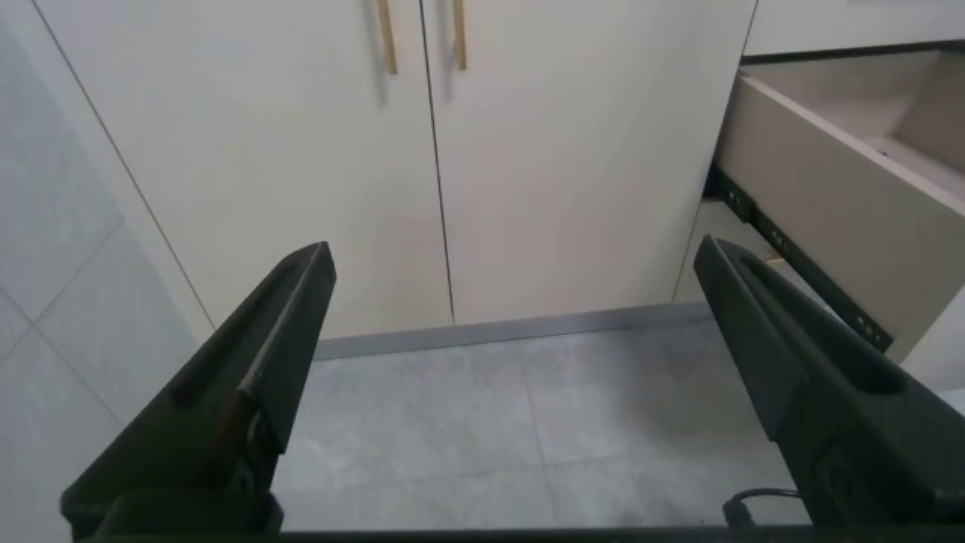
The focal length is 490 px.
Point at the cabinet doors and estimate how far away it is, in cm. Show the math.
Position in the image: (424, 150)
Edge pixels: (129, 174), (432, 144)
Apparent size = √((432 − 129)² + (174 − 144)²) = 304 px
Physical size ≈ 38.1 cm
Distance from the camera = focal length × physical size ÷ apparent size = 490 × 38.1 ÷ 304 = 61.4 cm
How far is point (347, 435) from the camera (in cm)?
86.2
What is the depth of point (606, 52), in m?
0.579
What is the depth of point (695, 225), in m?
0.786
